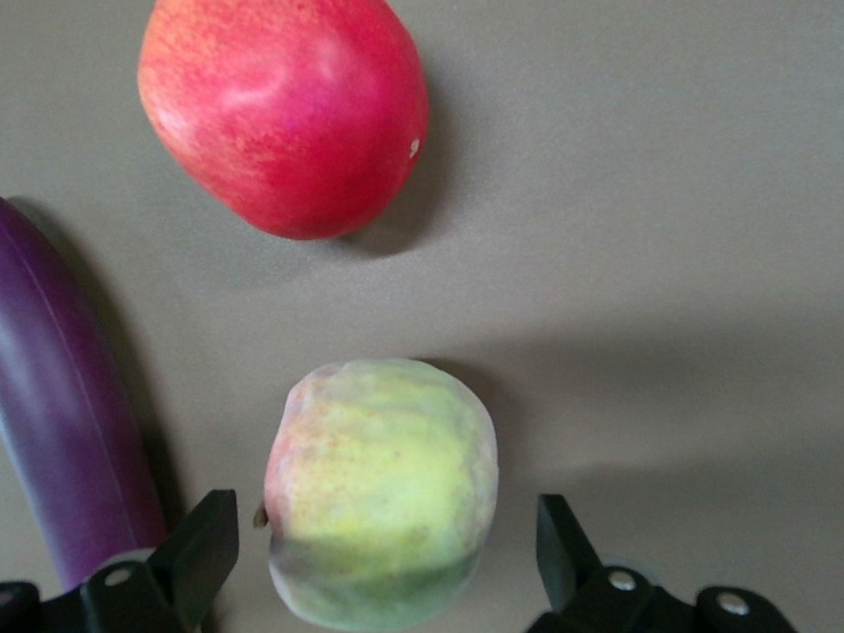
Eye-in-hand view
how far from the peach near <380, 489> are the gripper tips right now
Give it in cm.
Answer:
4.1
